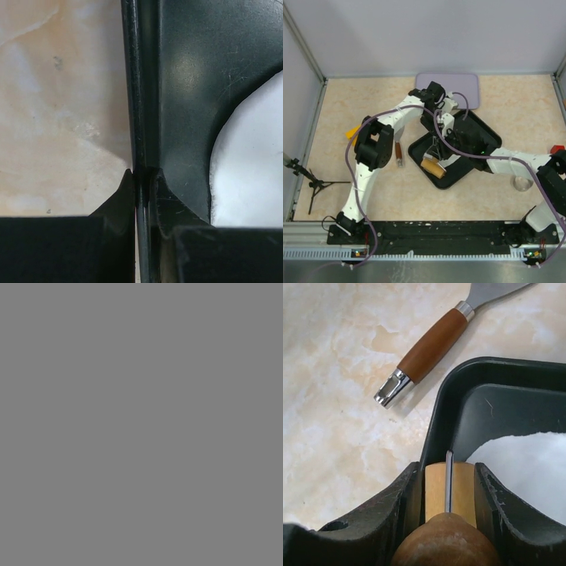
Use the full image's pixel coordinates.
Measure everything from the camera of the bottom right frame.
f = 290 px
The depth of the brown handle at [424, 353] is 27.0 centimeters.
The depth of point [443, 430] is 25.5 centimeters.
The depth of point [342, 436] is 30.9 centimeters.
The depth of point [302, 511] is 30.4 centimeters.
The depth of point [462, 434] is 25.8 centimeters.
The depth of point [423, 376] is 27.8 centimeters.
